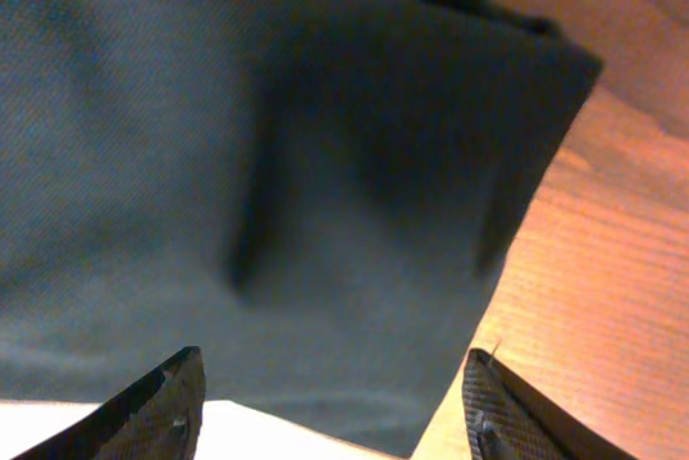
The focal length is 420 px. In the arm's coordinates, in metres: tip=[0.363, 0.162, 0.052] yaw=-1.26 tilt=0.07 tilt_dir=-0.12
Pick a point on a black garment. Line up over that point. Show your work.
Black garment: pixel (233, 173)
Spot straight below the gripper: (330, 263)
Offset right in the picture: about -0.032 m
Offset up in the picture: about 0.034 m
Picture right, in the arm's axes = (cos(yaw), sin(yaw)) = (cos(-1.26), sin(-1.26)) = (0.306, -0.952)
Picture up, in the arm's axes = (-sin(yaw), cos(yaw)) = (0.952, 0.306)
Move = offset right * picture right + offset up * picture up = -0.032 * (0.306, -0.952) + 0.034 * (0.952, 0.306) = (0.023, 0.041) m
Target = tip + move = (0.363, 0.162) + (0.023, 0.041) = (0.386, 0.203) m
Distance to move = sqrt(0.023^2 + 0.041^2) = 0.047 m
Lined up before the move (within 0.02 m)? 0.047 >= 0.02, so no
